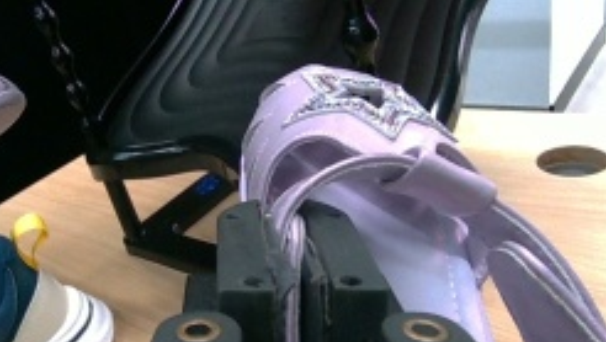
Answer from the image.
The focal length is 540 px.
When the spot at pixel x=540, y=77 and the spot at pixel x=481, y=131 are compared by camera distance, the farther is the spot at pixel x=540, y=77.
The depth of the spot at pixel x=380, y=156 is 11.5 centimetres.
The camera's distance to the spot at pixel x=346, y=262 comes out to 8.4 centimetres.
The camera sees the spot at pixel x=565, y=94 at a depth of 187.9 centimetres.
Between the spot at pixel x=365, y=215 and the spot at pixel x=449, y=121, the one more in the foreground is the spot at pixel x=365, y=215.
